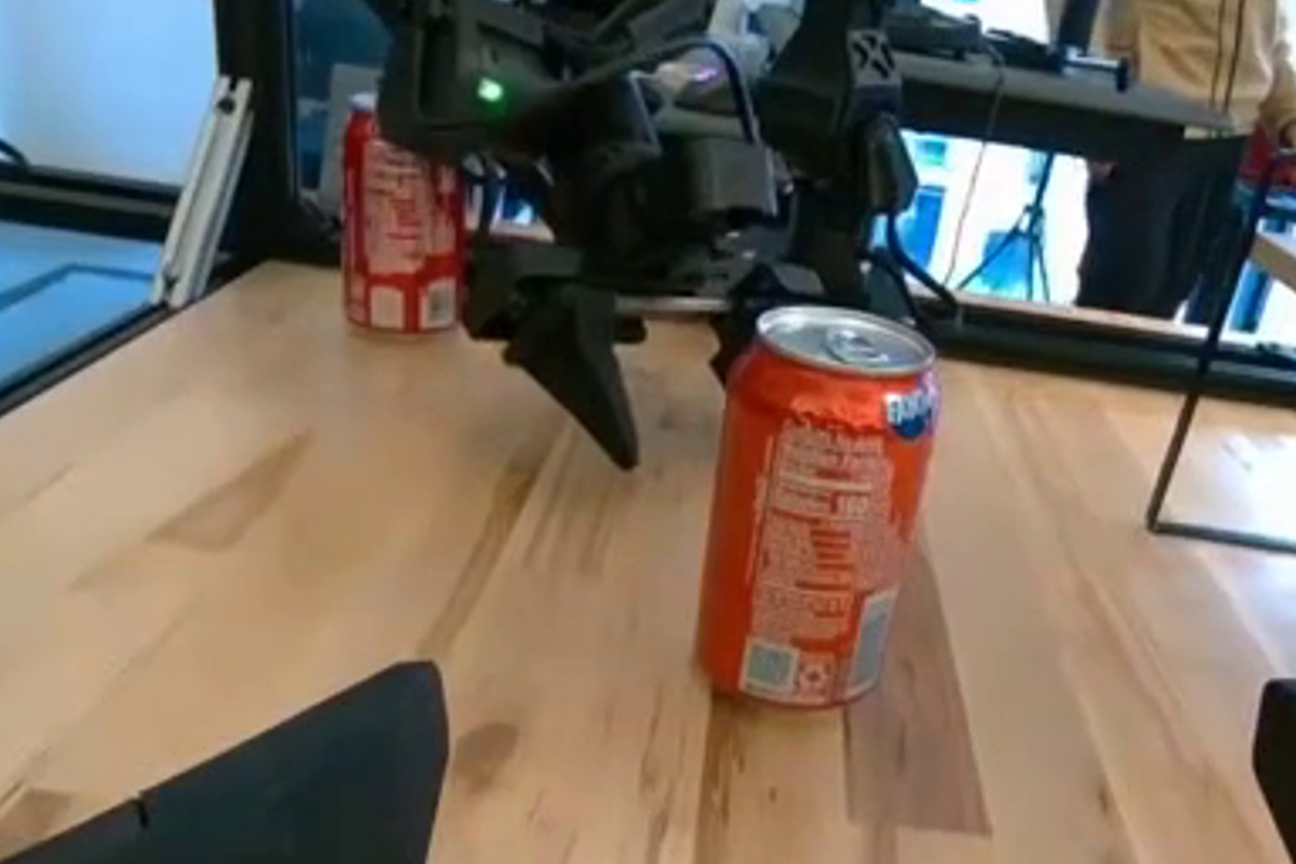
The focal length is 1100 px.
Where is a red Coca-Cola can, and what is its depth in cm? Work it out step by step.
Location: (403, 248)
Endpoints: (345, 216), (464, 216)
Apparent size = 464 - 345 = 119 px
Physical size ≈ 6.1 cm
Depth = focal length · physical size / apparent size = 1100 · 6.1 / 119 = 56.4 cm
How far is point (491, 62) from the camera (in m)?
0.471
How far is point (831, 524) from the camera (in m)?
0.323
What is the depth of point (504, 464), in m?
0.498
